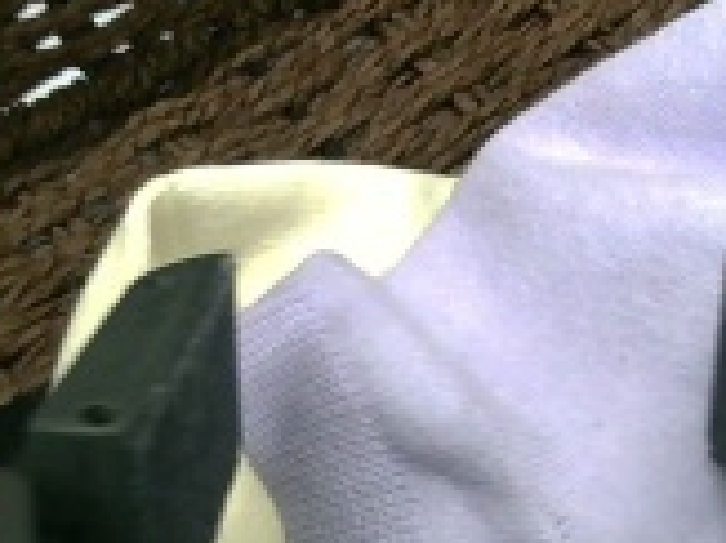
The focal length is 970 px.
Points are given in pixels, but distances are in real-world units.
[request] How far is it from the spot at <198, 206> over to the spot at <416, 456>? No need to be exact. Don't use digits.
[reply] Two inches.
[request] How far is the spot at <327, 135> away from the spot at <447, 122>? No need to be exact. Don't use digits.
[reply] One inch.
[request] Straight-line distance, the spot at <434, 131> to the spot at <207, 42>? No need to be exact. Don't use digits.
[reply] Two inches.
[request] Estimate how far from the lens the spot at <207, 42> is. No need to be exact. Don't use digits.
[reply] Seven inches.
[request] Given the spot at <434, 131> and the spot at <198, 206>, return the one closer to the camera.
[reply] The spot at <198, 206>.
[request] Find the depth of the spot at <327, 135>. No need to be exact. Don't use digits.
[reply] Seven inches.
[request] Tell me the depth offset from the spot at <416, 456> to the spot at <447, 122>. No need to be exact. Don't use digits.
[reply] Three inches.
